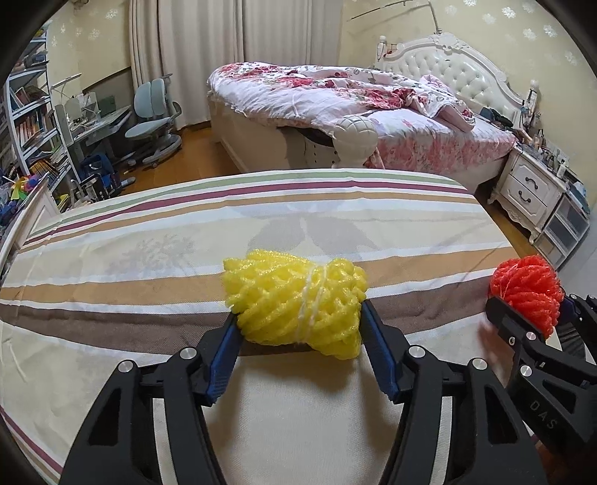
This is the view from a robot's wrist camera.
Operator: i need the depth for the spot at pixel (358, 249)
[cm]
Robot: 16.9 centimetres
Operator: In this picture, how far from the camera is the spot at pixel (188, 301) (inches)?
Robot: 5.4 inches
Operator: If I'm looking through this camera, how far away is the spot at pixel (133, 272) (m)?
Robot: 0.149 metres
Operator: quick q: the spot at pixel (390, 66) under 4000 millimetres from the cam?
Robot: yes
